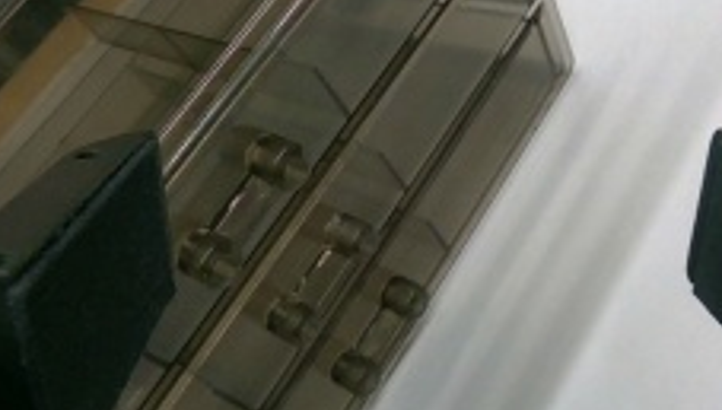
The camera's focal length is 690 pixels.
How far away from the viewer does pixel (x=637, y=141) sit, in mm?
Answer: About 212 mm
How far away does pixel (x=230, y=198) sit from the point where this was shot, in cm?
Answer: About 14.8 cm
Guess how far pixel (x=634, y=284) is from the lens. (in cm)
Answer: About 18.9 cm
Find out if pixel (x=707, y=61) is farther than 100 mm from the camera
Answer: Yes
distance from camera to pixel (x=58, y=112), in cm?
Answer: About 24.3 cm
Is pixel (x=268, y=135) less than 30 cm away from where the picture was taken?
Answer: Yes
